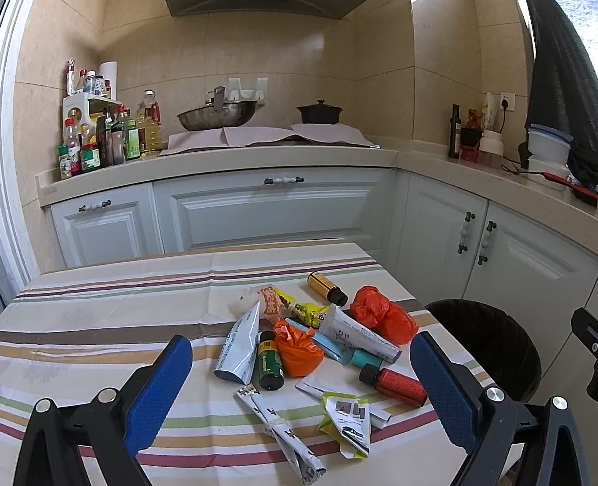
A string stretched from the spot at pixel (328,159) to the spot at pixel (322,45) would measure 85.1cm.
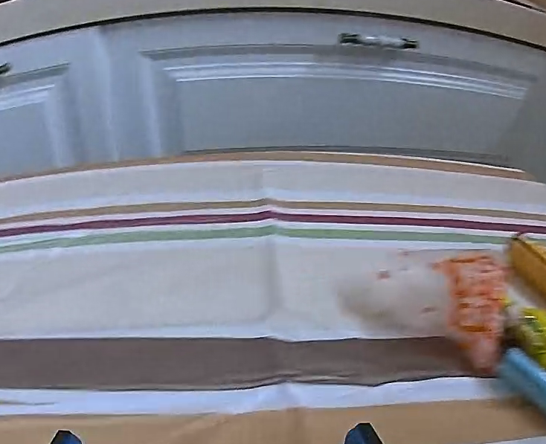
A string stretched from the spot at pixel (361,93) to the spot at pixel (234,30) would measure 21.4cm.
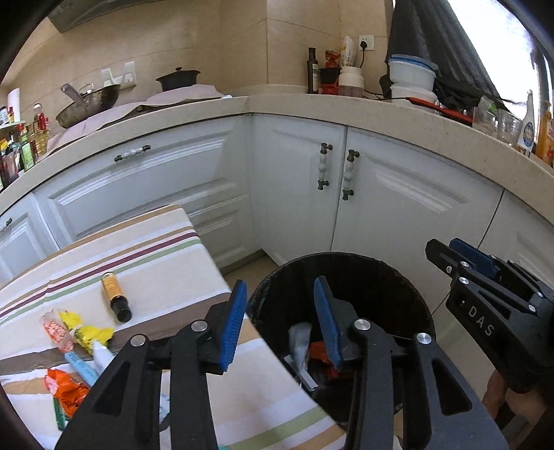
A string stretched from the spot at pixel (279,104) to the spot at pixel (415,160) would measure 38.3cm.
